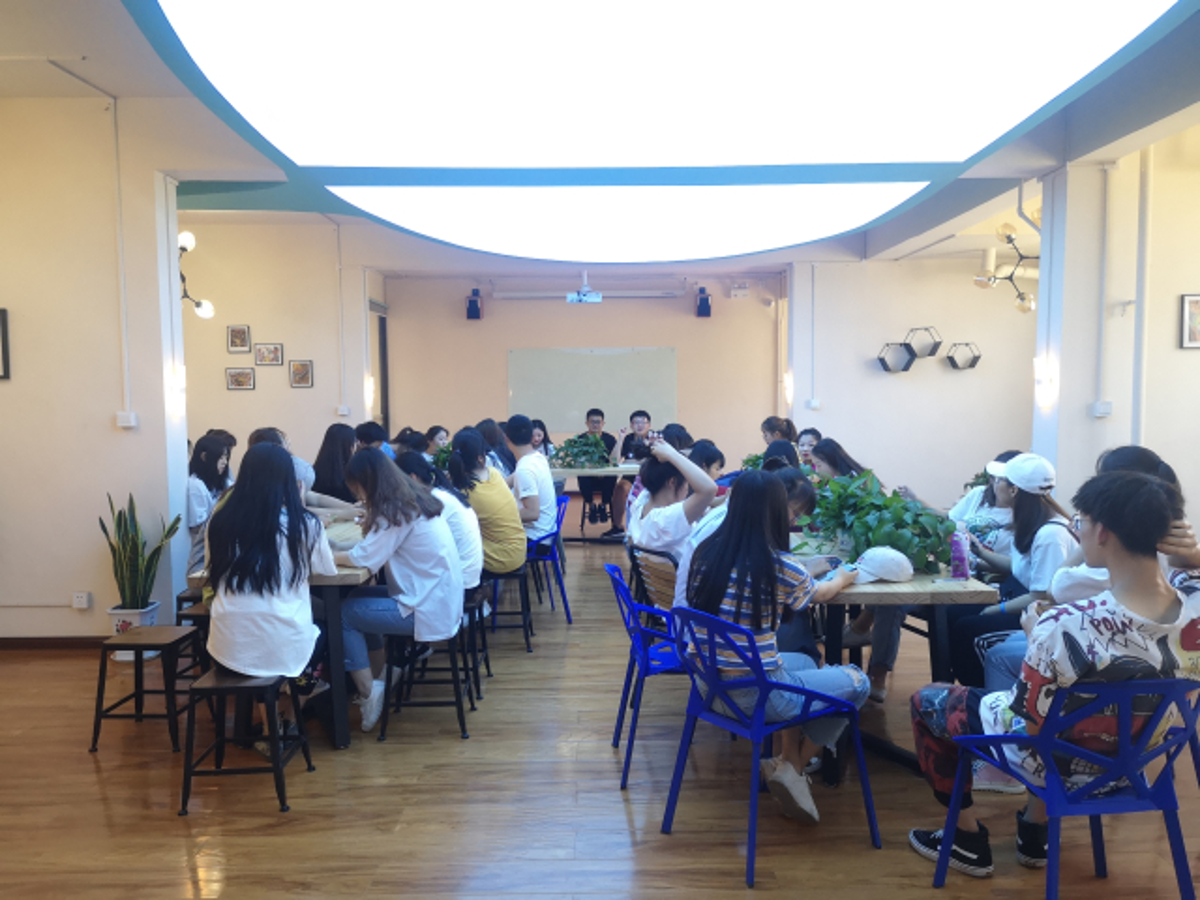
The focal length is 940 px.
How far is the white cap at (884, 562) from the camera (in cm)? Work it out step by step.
Edge pixels: (854, 565), (911, 563)
Actual size ≈ 25.1 cm
Size in the image = √((911 − 854)² + (565 − 563)²) = 57 px
Distance = focal length × actual size / size in the image = 940 × 25.1 / 57 = 413.9 cm
